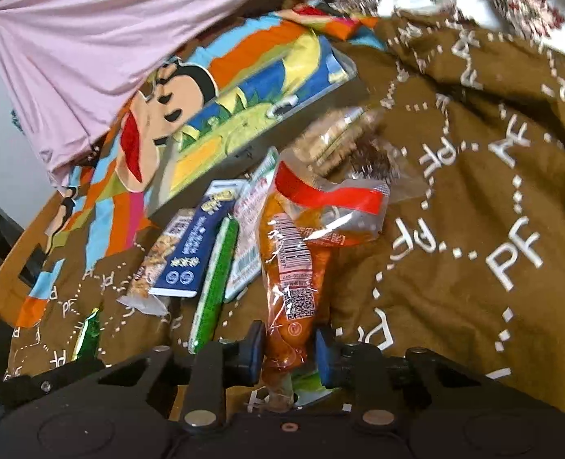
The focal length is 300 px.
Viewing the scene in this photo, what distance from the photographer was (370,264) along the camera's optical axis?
0.17 meters

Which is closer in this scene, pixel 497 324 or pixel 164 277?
pixel 497 324

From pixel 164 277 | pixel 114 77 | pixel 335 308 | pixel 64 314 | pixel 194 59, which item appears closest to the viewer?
pixel 335 308

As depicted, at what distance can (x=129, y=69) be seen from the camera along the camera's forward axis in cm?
71.8

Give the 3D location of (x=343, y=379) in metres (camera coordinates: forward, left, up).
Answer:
(0.087, -0.019, -0.047)

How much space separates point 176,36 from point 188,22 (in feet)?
0.17

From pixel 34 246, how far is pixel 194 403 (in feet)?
2.85

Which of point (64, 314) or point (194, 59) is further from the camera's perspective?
point (194, 59)

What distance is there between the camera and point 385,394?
0.202ft

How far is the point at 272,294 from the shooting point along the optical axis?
122 mm

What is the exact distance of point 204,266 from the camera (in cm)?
25.2

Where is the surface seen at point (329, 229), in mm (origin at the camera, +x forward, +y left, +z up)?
(127, -20, 0)

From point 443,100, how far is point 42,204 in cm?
160.9

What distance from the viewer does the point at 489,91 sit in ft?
0.49

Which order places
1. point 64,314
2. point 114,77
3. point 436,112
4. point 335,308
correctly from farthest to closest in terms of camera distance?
point 114,77, point 64,314, point 436,112, point 335,308

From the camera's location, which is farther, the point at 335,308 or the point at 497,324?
the point at 335,308

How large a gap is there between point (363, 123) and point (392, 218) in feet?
0.33

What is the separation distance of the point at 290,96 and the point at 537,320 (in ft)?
1.46

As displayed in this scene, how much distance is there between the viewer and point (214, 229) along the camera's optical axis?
0.29m

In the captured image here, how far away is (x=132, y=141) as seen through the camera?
2.020ft

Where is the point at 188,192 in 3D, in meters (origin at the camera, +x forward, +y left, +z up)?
(0.394, 0.126, 0.051)

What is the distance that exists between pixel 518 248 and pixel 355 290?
91 mm

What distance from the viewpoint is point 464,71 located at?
17.5 cm
